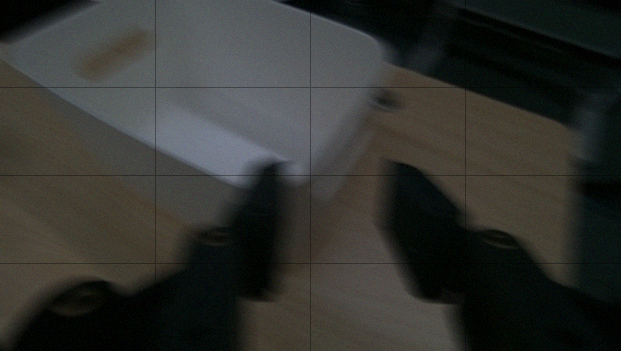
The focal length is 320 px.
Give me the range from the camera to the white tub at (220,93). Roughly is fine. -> 0.41m.
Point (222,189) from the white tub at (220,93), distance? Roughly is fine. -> 0.26m.
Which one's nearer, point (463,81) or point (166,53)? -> Point (166,53).
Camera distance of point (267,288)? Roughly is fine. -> 0.08m.
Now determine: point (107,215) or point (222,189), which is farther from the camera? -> Point (107,215).
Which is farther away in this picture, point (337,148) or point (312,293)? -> Point (312,293).
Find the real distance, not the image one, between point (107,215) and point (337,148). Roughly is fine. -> 0.25m.
